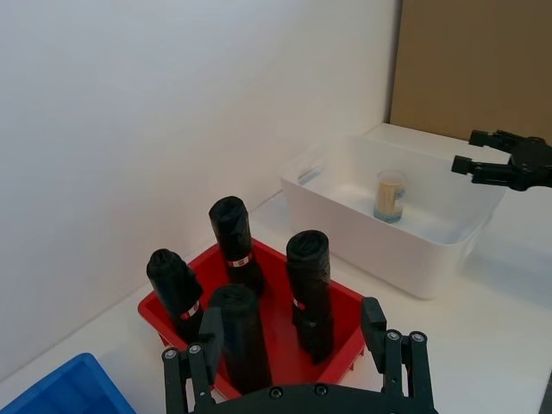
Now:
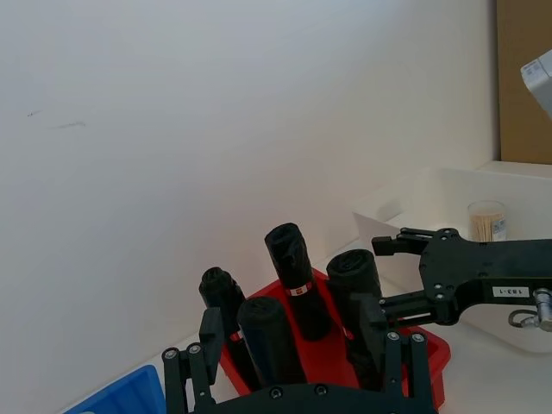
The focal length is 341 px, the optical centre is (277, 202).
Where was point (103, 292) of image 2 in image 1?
[5, 278]
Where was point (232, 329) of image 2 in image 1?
[184, 309]
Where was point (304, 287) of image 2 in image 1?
[246, 258]
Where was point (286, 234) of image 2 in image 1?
[232, 210]
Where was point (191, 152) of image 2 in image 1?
[110, 109]
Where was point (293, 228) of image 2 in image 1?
[238, 202]
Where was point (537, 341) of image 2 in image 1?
[429, 290]
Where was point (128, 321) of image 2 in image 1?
[39, 303]
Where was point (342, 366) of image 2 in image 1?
[279, 324]
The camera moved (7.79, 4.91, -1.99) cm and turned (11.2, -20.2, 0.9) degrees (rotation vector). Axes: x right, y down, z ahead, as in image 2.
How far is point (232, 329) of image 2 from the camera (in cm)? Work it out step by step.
Same point in image 1: (184, 309)
Lens distortion: small
With the camera's turn undone = (184, 309) rotated by (-11.2, 20.2, -0.9) degrees = (307, 384)
Parallax in x = 307 - 232 = 75 px
Pixels from centre = 307 - 277 = 30 px
Depth = (focal length * move right - pixels from centre * move ahead) / parallax = (341 * 7.79 - 30 * (-1.99)) / 75 = (2656.39 - (-59.7)) / 75 = 2716.09 / 75 = 36.2 cm
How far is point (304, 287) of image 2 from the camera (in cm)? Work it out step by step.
Same point in image 1: (246, 258)
Lens distortion: small
With the camera's turn undone = (246, 258) rotated by (-11.2, 20.2, -0.9) degrees = (372, 333)
Parallax in x = 372 - 304 = 68 px
Pixels from centre = 372 - 277 = 95 px
Depth = (focal length * move right - pixels from centre * move ahead) / parallax = (341 * 7.79 - 95 * (-1.99)) / 68 = (2656.39 - (-189.05)) / 68 = 2845.44 / 68 = 41.8 cm
